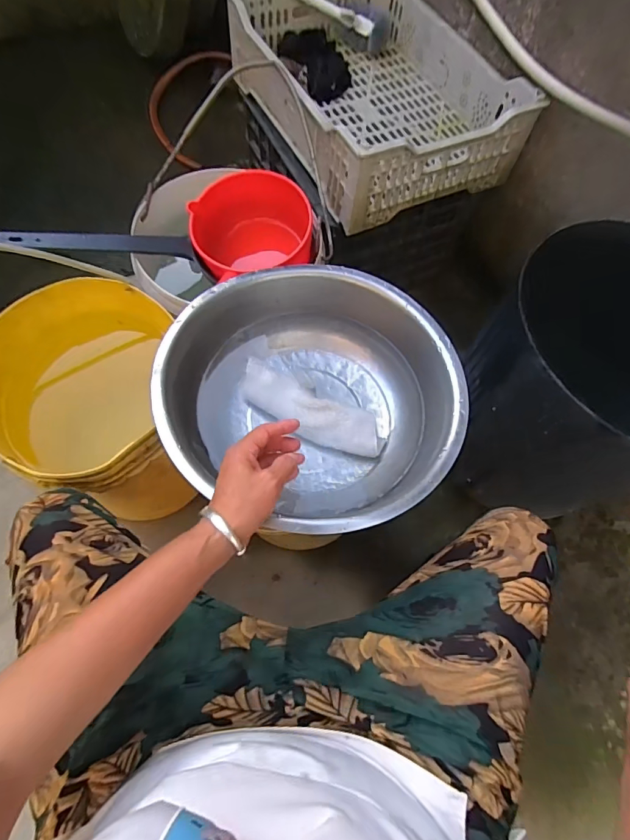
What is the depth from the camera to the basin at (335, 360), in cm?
57.0
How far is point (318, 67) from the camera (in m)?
0.95
